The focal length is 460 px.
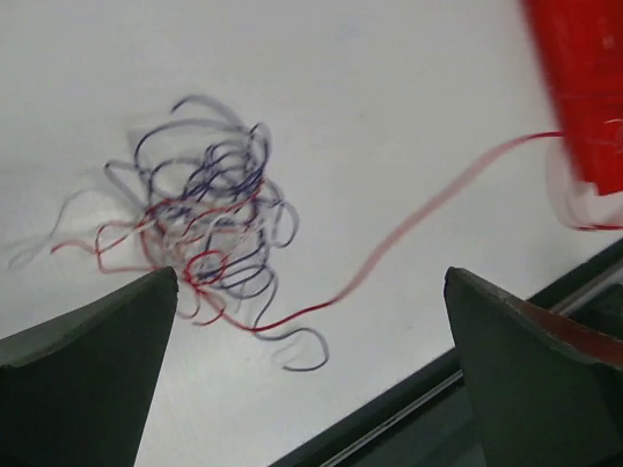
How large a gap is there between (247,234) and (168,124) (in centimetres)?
9.1

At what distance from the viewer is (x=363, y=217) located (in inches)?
14.83

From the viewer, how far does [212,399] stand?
311 millimetres

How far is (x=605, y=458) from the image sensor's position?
6.8 centimetres

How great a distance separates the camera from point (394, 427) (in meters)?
0.397

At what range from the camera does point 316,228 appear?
0.354 m

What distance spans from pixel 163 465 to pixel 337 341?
0.491ft

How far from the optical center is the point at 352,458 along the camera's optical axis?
37.3 centimetres

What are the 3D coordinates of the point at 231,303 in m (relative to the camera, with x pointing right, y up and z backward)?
(-0.056, -0.048, -0.317)

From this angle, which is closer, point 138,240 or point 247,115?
point 138,240

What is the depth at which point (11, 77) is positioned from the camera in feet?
0.823

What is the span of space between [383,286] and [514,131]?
9.42 inches

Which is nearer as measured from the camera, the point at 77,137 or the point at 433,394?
the point at 77,137

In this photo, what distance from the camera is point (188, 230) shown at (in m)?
0.302

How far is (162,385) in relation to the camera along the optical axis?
0.293 metres

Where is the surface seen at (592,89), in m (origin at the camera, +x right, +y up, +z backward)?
(0.308, 0.157, -0.489)

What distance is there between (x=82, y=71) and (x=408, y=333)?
0.319 m

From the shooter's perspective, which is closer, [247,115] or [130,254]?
[130,254]

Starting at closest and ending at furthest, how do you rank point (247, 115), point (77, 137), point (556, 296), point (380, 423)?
point (77, 137)
point (247, 115)
point (380, 423)
point (556, 296)

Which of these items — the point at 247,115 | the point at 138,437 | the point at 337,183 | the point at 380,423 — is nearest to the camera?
the point at 138,437

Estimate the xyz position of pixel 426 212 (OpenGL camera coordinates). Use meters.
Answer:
(0.105, 0.019, -0.415)

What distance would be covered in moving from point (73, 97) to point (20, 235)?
3.37 inches

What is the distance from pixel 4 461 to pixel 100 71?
258 mm
